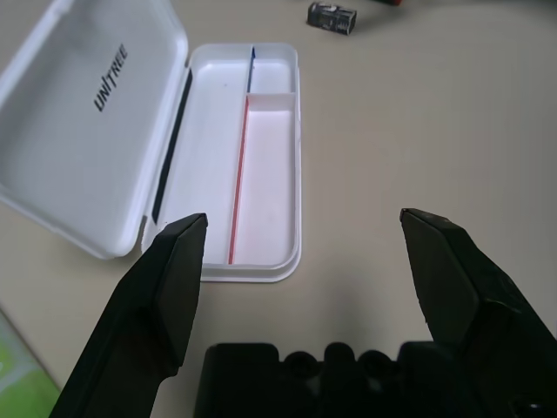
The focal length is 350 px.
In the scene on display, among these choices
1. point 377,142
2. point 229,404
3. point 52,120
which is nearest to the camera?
point 229,404

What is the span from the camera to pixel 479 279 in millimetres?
78

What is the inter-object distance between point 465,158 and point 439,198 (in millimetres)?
41

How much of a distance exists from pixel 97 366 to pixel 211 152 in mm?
179

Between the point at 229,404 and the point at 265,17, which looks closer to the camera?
the point at 229,404

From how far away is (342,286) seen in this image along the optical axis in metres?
0.181

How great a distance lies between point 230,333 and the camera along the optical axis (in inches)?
6.68

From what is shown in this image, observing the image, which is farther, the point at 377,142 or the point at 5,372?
the point at 377,142

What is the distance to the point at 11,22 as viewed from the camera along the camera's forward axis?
0.313 meters

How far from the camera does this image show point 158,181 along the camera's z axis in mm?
213

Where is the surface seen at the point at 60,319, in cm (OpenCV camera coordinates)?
(-11.3, 5.7, 17.4)

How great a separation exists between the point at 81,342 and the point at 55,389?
0.86 inches

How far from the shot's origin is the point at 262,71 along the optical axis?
276 mm

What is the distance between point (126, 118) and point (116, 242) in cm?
7.7

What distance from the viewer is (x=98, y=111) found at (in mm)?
182

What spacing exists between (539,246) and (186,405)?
0.675 feet

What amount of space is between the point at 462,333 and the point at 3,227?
242mm

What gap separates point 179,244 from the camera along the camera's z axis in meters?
0.095

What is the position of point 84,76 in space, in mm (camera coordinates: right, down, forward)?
(-100, -68, 174)

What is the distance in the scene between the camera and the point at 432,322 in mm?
97

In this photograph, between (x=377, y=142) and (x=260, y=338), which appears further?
(x=377, y=142)

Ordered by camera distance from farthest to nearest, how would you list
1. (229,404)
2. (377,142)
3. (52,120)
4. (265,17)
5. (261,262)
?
1. (265,17)
2. (377,142)
3. (261,262)
4. (52,120)
5. (229,404)

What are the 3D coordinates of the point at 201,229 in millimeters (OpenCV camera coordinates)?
(-26, 7, 116)
